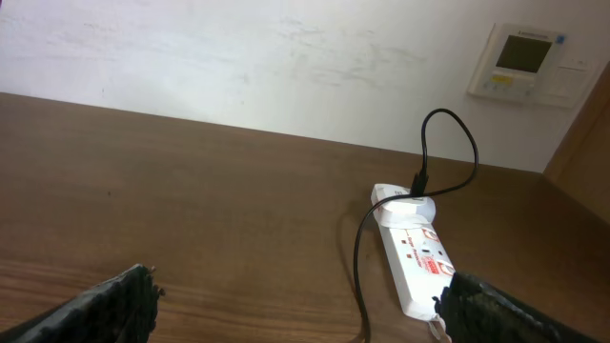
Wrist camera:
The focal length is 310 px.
Pixel (365, 187) further away than pixel (472, 143)? True or false? false
Report the point-to-point distance between pixel (145, 116) and pixel (514, 132). Answer in meters. Reply in plain English. Around 0.744 m, point to point.
Estimate the distance from the camera to pixel (145, 116). Answer in meters. Reply in plain English. About 0.590 m.
depth of pixel (566, 51)
Answer in meters. Reply in plain English. Maybe 0.565 m.
What depth does the camera see pixel (564, 99) at? Answer in meters. Reply in plain English. About 0.607 m from the camera.
camera to pixel (335, 61) distance pls
Answer in meters. Reply in plain English. Pixel (335, 61) sits about 0.565 m away.
How far does the camera sit from pixel (514, 132)? Answer in meters. Reply in plain English. 0.639 m, roughly.
